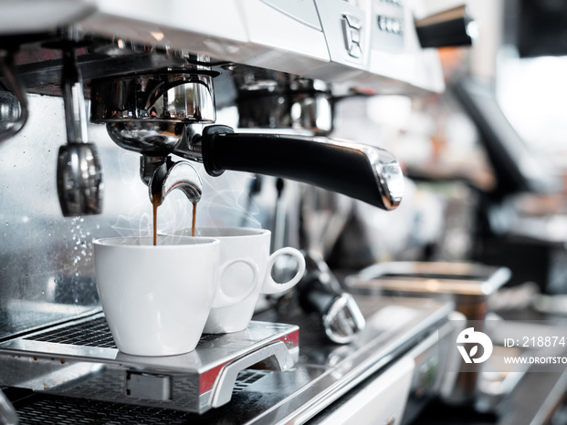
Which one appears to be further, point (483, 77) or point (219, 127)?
point (483, 77)

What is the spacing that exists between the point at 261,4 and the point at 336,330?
1.19ft

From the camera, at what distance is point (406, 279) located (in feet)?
3.42

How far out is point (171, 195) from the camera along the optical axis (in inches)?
26.5

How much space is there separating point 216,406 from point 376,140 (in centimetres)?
154

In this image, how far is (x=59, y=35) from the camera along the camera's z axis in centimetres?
38

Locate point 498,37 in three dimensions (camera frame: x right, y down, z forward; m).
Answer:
(1.00, -0.81, 3.22)

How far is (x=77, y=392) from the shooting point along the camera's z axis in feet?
1.60

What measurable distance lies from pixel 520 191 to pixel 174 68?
1598mm

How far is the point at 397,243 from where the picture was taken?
155 centimetres

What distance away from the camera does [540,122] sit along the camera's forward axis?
361 centimetres

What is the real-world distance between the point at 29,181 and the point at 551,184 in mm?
1808

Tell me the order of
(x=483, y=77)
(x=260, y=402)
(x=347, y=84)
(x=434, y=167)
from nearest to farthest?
(x=260, y=402)
(x=347, y=84)
(x=434, y=167)
(x=483, y=77)

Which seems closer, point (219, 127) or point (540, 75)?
point (219, 127)

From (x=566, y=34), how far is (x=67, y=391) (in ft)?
8.86

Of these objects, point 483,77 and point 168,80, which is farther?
point 483,77

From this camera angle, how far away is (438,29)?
0.73 metres

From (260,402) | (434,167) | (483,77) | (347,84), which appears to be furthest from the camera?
(483,77)

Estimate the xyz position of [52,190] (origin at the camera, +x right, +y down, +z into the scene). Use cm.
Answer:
(-20, -2, 60)

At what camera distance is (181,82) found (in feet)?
1.60

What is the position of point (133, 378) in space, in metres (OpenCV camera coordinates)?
(-0.10, 0.11, 0.46)

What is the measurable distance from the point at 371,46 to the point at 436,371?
41 cm

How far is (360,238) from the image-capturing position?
1342mm
